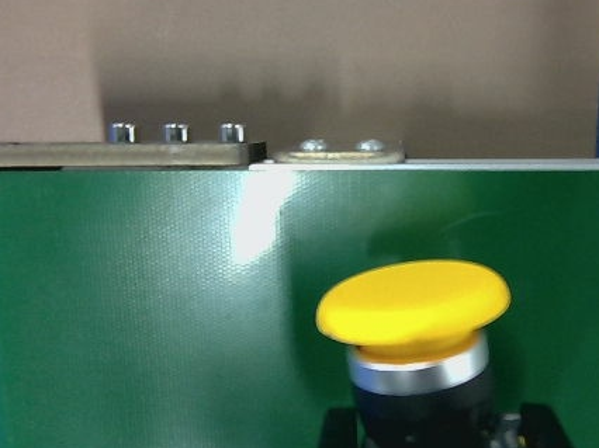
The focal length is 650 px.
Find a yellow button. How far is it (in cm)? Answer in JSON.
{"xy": [411, 312], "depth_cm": 13.2}
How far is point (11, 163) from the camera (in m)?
0.165
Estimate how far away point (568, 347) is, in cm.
17.1
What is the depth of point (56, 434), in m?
0.177
